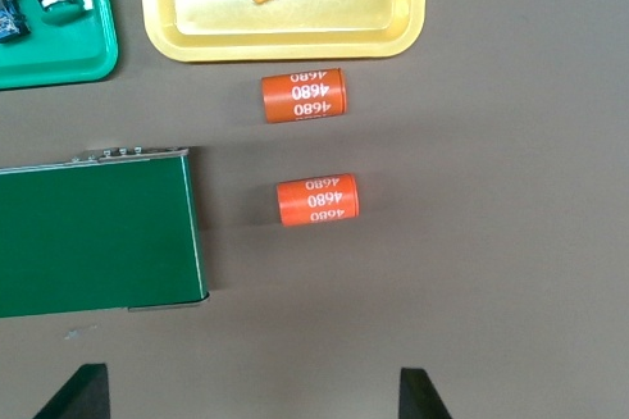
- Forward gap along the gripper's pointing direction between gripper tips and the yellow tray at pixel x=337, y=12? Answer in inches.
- 14.0 in.
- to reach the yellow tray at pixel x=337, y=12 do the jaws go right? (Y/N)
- Y.
